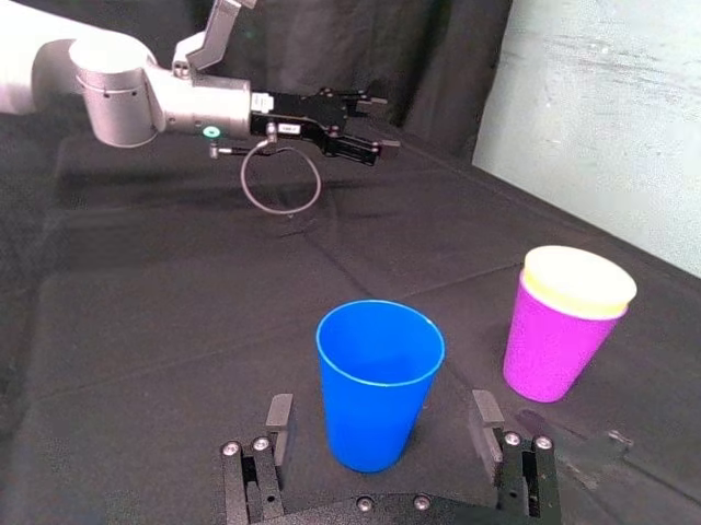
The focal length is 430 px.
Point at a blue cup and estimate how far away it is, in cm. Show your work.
Pixel: (380, 349)
Edge pixels: (376, 301), (393, 463)
Size in the image = √((393 - 376)² + (463 - 301)²) = 163 px
Real size ≈ 9.1 cm
Distance from the camera = focal length × real size / size in the image = 430 × 9.1 / 163 = 24.0 cm
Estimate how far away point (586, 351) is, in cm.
25.9
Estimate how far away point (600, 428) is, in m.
0.279
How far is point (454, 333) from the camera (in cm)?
34.9
